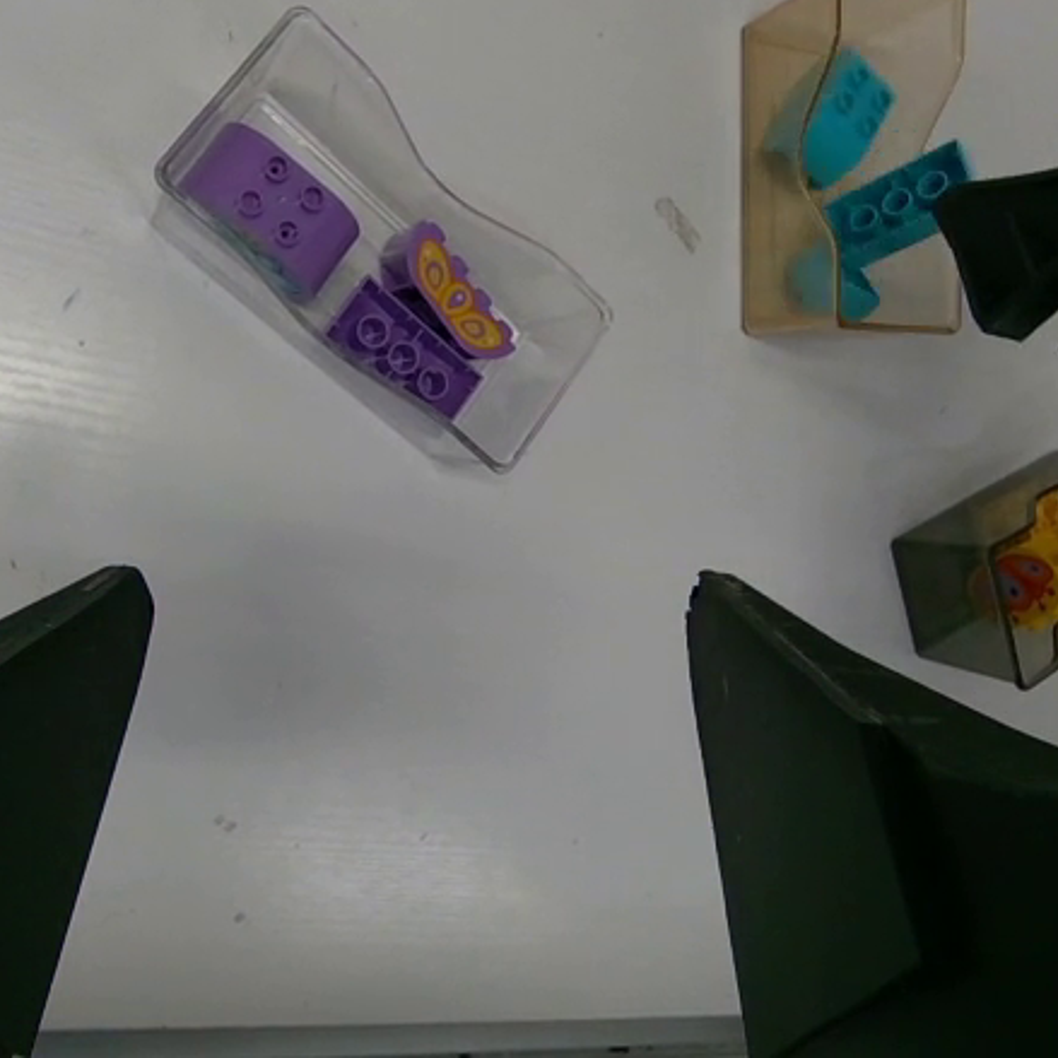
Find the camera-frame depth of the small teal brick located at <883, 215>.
approx. 16.4 in
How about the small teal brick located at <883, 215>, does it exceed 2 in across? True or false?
false
